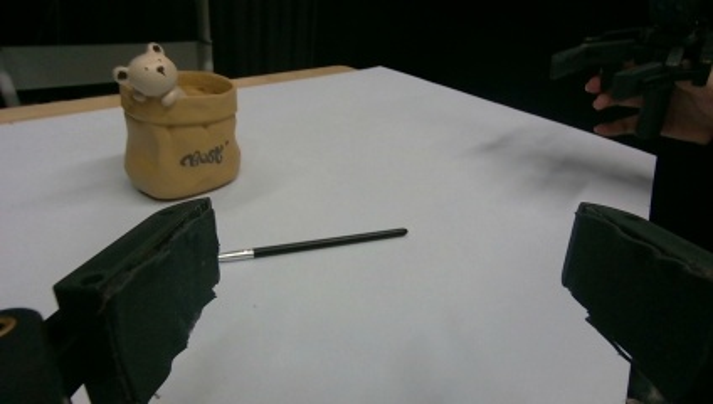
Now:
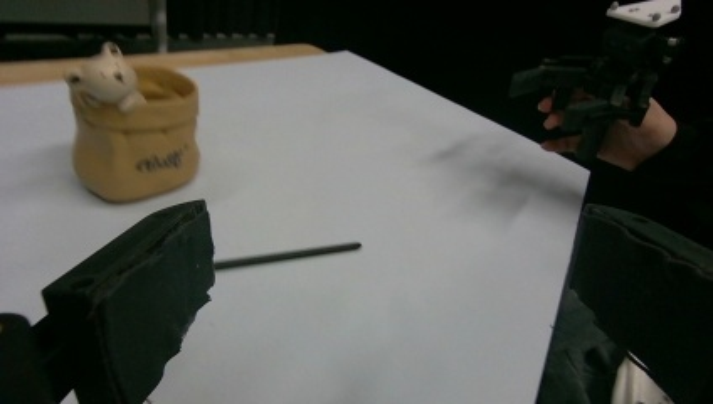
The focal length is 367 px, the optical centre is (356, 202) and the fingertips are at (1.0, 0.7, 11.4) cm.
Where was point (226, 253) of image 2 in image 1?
[268, 241]
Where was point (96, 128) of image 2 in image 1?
[143, 125]
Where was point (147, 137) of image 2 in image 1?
[189, 131]
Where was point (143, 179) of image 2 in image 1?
[187, 174]
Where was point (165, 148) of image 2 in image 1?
[207, 144]
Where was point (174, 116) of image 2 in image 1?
[214, 111]
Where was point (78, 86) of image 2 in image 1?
[126, 83]
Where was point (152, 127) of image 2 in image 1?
[193, 121]
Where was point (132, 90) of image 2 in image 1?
[173, 85]
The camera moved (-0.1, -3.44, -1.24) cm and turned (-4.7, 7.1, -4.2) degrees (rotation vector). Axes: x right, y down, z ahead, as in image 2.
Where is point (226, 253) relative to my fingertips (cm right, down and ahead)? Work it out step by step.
Match in image 1: (268, 241)
Lens distortion: small
Corrected for the turn = (268, 241) rotated by (4.7, -7.1, 4.2) degrees = (217, 203)
Disparity in y = 203 - 253 = -50 px
Pixels from centre = 203 - 202 = 1 px
Depth = (focal length × move down - pixels from centre × move ahead) / disparity = (367 × (-3.44) - 1 × (-1.24)) / (-50) = (-1262.48 - (-1.24)) / (-50) = -1261.24 / (-50) = 25.2 cm
Right of the camera = (x - centre x) × depth / focal length = (226 - 356) × 25.2 / 367 = -8.9 cm
Down from the camera = (y - centre y) × depth / focal length = (253 - 202) × 25.2 / 367 = 3.5 cm
Offset = (right, down, depth) - fingertips = (-8.9, 3.5, 25.2) - (1.0, 0.7, 11.4) = (-9.9, 2.8, 13.8) cm
Is that point where the fingertips would close? no
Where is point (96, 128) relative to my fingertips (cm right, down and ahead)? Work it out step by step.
Match in image 1: (143, 125)
Lens distortion: small
Corrected for the turn = (143, 125) rotated by (4.7, -7.1, 4.2) degrees = (79, 66)
Disparity in y = 66 - 128 = -62 px
Pixels from centre = 66 - 202 = -136 px
Depth = (focal length × move down - pixels from centre × move ahead) / disparity = (367 × (-3.44) - (-136) × (-1.24)) / (-62) = (-1262.48 - 168.64) / (-62) = -1431.12 / (-62) = 23.1 cm
Right of the camera ≈ -16.6 cm
Down from the camera ≈ -4.7 cm
Offset = (right, down, depth) - fingertips = (-16.6, -4.7, 23.1) - (1.0, 0.7, 11.4) = (-17.6, -5.4, 11.7) cm
Is that point where the fingertips would close? no
